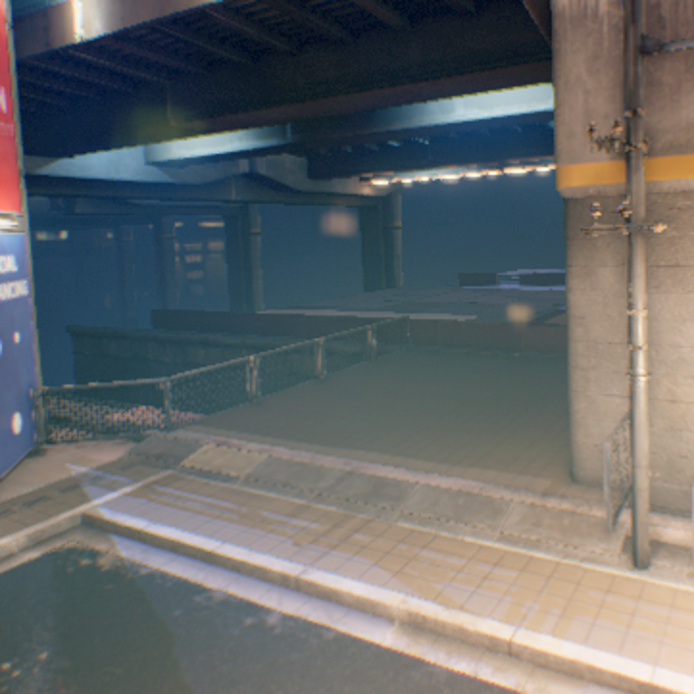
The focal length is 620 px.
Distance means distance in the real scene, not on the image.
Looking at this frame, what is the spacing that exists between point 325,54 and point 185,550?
12.4 metres

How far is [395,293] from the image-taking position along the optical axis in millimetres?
41636

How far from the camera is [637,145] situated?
6403 mm

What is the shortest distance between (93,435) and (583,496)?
10.8 metres

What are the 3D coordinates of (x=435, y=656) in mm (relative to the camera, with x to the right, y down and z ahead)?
(974, 3151, 6718)

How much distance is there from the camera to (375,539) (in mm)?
8865

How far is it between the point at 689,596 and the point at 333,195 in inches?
1484

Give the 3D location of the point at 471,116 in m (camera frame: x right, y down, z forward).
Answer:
(4.14, -7.64, 19.15)

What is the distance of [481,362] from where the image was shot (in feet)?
60.7

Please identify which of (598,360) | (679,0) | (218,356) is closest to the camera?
(679,0)

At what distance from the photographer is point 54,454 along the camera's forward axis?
13.8m

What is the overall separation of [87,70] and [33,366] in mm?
10406

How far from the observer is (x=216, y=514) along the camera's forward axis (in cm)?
1021

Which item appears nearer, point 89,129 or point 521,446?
point 521,446

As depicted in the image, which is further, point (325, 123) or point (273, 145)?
point (273, 145)

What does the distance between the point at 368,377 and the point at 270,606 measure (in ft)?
32.8

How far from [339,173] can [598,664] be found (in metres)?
33.4

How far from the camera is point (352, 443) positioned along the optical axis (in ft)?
40.4

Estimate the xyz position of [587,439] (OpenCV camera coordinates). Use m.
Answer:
(3.73, 1.40, 9.25)

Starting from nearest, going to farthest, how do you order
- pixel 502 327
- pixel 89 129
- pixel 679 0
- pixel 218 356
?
pixel 679 0
pixel 502 327
pixel 89 129
pixel 218 356

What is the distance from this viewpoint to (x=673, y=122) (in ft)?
24.8

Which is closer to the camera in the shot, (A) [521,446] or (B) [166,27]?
(A) [521,446]

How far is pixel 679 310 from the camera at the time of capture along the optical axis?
8053 mm
